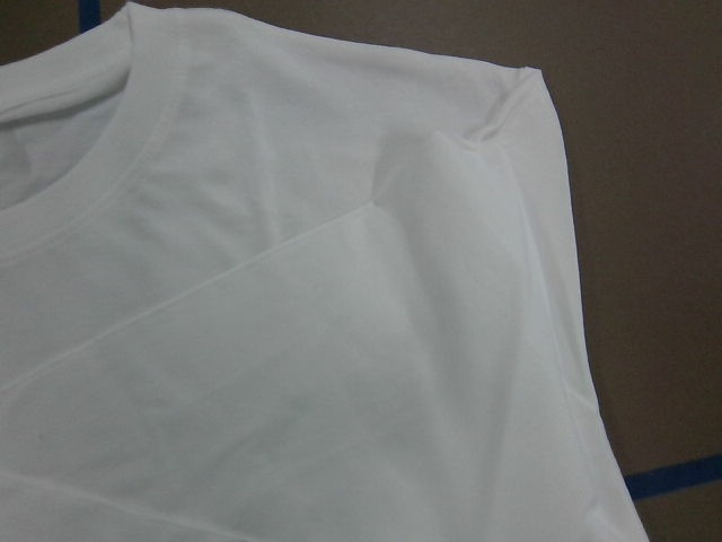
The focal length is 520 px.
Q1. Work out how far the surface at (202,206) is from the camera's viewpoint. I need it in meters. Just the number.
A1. 0.235

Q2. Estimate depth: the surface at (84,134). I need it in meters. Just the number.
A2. 0.240

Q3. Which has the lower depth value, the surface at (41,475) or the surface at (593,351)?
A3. surface at (41,475)

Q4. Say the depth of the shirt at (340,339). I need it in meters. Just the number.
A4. 0.224

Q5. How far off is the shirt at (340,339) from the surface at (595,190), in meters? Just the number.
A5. 0.143

